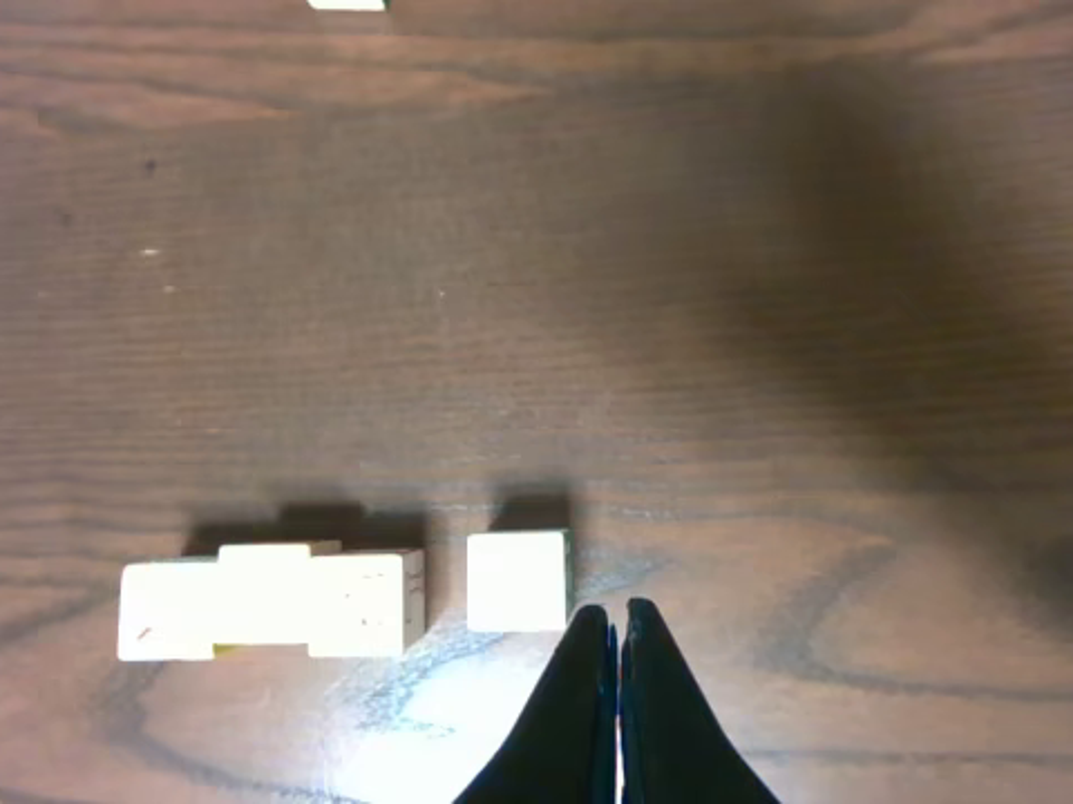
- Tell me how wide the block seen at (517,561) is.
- 1.2 inches.
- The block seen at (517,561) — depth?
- 8.9 inches.
